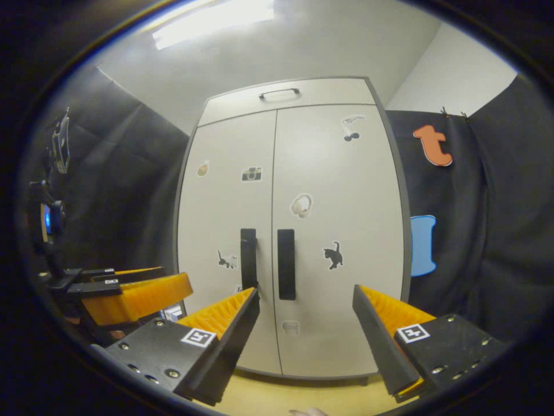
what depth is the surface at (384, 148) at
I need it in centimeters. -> Seen from the camera, the surface at (384, 148) lies at a depth of 30.5 cm.
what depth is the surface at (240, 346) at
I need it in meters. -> Relative to the camera, the surface at (240, 346) sits at a depth of 0.091 m.
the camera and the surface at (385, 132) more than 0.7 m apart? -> no
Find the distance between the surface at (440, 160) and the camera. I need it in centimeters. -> The distance between the lens and the surface at (440, 160) is 53.5 cm.
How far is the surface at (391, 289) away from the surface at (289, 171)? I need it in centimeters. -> The actual distance between the surface at (391, 289) and the surface at (289, 171) is close to 32.3 cm.
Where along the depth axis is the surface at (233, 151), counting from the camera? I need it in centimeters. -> From the viewpoint of this photo, the surface at (233, 151) is 41.6 cm away.
